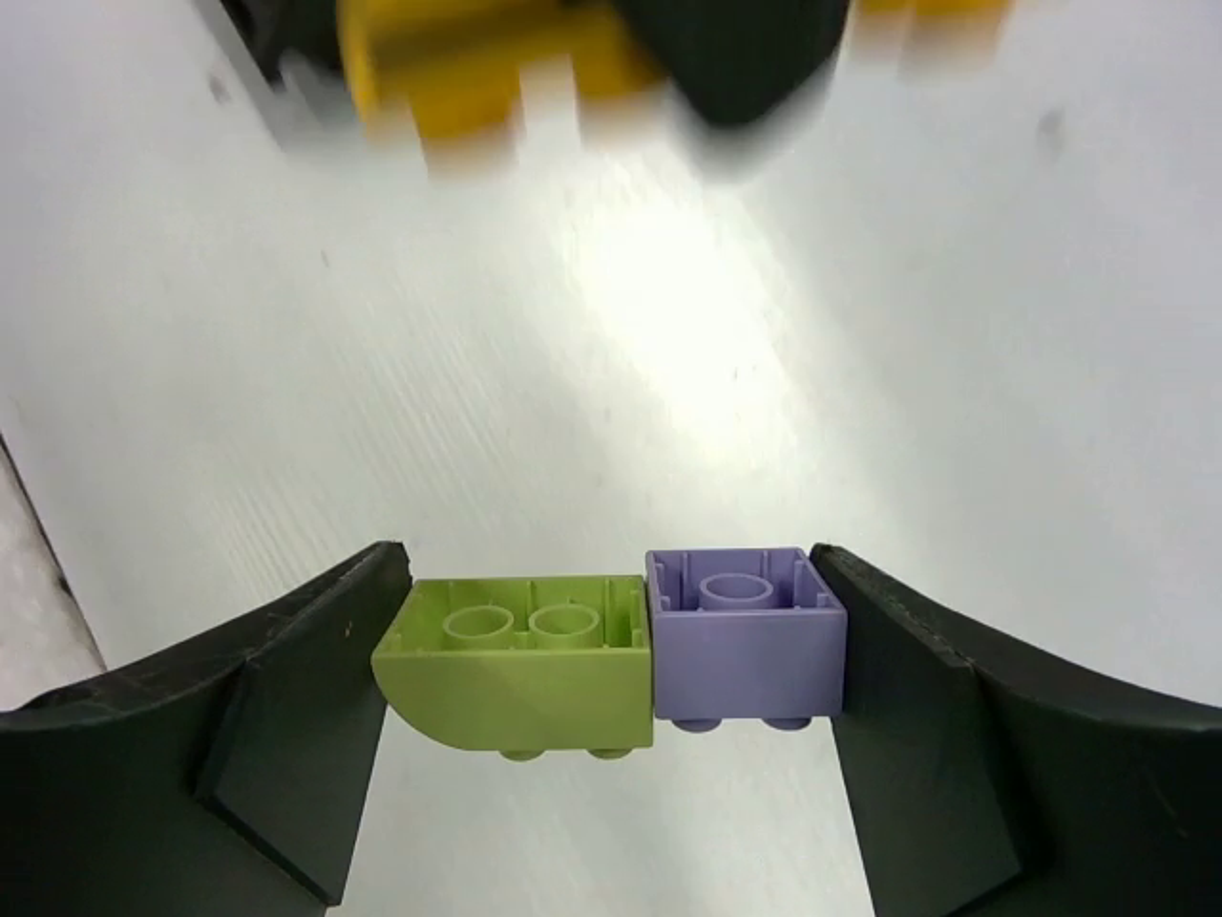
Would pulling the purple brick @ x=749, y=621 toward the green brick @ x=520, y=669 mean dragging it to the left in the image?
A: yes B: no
A
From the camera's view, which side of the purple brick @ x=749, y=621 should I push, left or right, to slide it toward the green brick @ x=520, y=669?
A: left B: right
B
